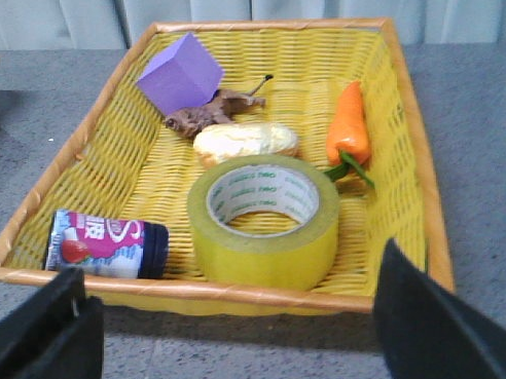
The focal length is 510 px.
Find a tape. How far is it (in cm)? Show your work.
Pixel: (292, 259)
Opposite edges: (188, 216), (337, 225)
Apparent span = √((337 − 188)² + (225 − 216)²) = 149 px
Real span ≈ 10.5 cm
Distance from the camera = focal length × real span ÷ apparent span = 510 × 10.5 ÷ 149 = 35.9 cm
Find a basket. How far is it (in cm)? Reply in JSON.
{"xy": [122, 166], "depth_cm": 47.7}
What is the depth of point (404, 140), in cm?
40.8
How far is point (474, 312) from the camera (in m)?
0.087
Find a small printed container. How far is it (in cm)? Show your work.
Pixel: (118, 249)
Opposite edges: (49, 238), (166, 255)
Apparent span = √((166 − 49)² + (255 − 238)²) = 118 px
Real span ≈ 7.8 cm
Distance from the camera = focal length × real span ÷ apparent span = 510 × 7.8 ÷ 118 = 33.7 cm
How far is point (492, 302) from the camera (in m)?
0.352
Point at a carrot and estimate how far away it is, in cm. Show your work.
Pixel: (347, 141)
Opposite edges: (327, 135), (367, 133)
Apparent span = √((367 − 327)² + (135 − 133)²) = 40 px
Real span ≈ 3.5 cm
Distance from the camera = focal length × real span ÷ apparent span = 510 × 3.5 ÷ 40 = 44.6 cm
